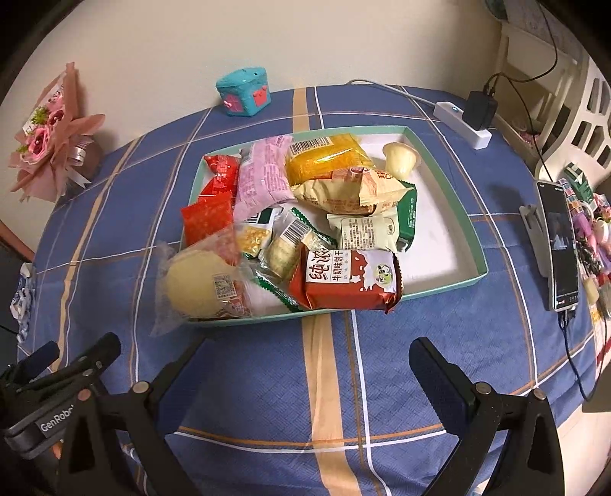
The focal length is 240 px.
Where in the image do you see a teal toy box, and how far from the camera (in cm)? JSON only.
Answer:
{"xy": [244, 92], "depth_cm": 31.2}

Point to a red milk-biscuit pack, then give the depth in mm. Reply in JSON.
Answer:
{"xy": [349, 281], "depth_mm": 156}

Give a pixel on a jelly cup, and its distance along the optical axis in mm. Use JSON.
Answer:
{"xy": [399, 158], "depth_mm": 232}

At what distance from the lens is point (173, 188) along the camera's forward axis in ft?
0.978

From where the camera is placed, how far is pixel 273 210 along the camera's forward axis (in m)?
0.216

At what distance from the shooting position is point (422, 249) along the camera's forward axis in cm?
21.6

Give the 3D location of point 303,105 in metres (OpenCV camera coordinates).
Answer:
(-0.010, -0.298, 0.355)

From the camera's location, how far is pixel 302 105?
1.162 ft

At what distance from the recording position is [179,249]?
0.244 m

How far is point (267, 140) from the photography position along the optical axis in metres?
0.212

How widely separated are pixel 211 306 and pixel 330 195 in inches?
5.42

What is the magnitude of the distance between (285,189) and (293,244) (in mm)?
49

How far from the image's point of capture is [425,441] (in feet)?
0.466

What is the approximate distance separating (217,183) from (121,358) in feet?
0.768

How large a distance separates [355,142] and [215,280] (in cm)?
19.9

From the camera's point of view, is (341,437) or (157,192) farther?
(157,192)

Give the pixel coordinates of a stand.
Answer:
(540, 250)

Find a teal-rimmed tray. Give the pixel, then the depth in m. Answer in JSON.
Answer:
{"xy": [436, 229], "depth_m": 0.224}

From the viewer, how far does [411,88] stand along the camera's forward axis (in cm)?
38.4

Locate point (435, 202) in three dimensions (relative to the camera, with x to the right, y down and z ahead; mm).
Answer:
(148, -77, 238)

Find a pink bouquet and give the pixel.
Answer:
[50,141]

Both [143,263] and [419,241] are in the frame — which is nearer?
[419,241]

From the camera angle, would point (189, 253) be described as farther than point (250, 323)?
No
